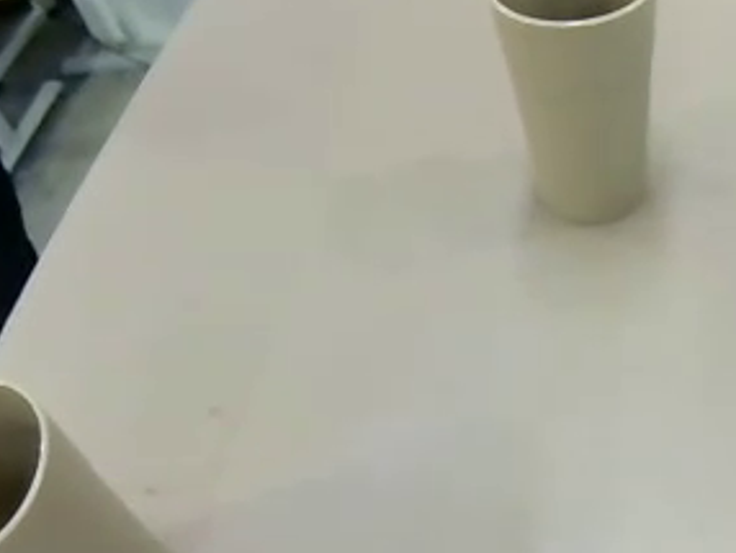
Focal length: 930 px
* **farther from lens, pixel (503, 199) or pixel (413, 45):** Pixel (413, 45).
* **pixel (410, 153) z distance from camera:** 63.1 centimeters.
* **depth order pixel (63, 106) vs pixel (155, 430) - farther:** Pixel (63, 106).
* **depth at pixel (32, 325):** 62.1 centimeters.
* **direct distance pixel (413, 45)–pixel (60, 70):** 206.5 centimeters.
* **pixel (63, 106)–pixel (32, 325) distance:** 194.9 centimeters.
* **pixel (60, 70) camera depth:** 251.8 centimeters.
* **pixel (410, 153) to pixel (503, 199) dist:** 8.0 centimeters.
